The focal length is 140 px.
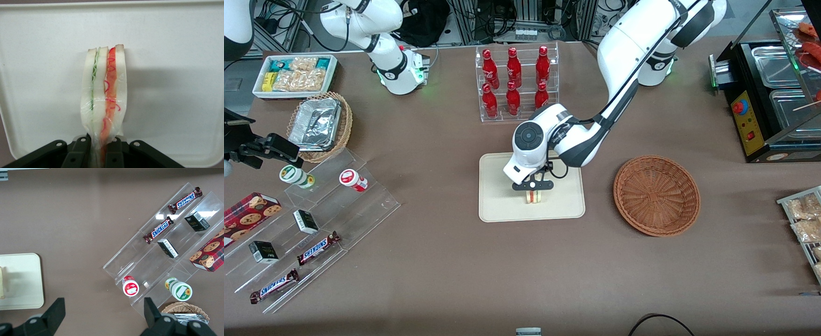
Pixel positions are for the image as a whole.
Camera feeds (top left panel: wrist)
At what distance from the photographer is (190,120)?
9.05 inches

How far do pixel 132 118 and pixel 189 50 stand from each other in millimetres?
138

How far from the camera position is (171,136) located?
9.42 inches

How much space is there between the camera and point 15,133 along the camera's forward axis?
24.7cm

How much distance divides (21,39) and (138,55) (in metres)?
0.18

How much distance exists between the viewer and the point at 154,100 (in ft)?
0.73

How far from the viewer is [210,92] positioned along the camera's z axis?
21.6 cm

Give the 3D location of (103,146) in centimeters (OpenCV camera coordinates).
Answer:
(-0.7, 5.0, 11.3)

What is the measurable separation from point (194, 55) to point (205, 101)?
79 millimetres

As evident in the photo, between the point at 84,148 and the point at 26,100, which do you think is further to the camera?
the point at 26,100

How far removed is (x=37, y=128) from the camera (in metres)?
0.24

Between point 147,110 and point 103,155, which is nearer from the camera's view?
point 103,155

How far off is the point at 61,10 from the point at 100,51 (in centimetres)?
8.9

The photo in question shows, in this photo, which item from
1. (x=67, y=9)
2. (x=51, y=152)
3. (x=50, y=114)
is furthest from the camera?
(x=50, y=114)

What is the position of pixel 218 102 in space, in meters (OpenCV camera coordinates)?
(0.172, 0.027, 0.220)

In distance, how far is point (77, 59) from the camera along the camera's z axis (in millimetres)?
208

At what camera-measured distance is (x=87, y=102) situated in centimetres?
12.6
